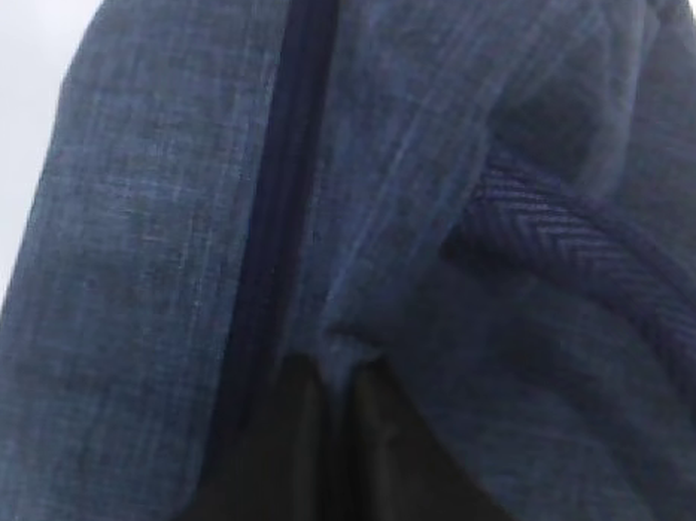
Prompt: Which lies at the greater depth: the surface at (x=122, y=372) or the surface at (x=277, y=474)?
Response: The surface at (x=122, y=372)

Prompt: Report the point-to-point distance between the surface at (x=613, y=490) and the surface at (x=160, y=387). [cm]
Response: Around 7.8 cm

Prompt: Does the gap between the lens and the surface at (x=160, y=387) exceed 27 cm?
Response: No

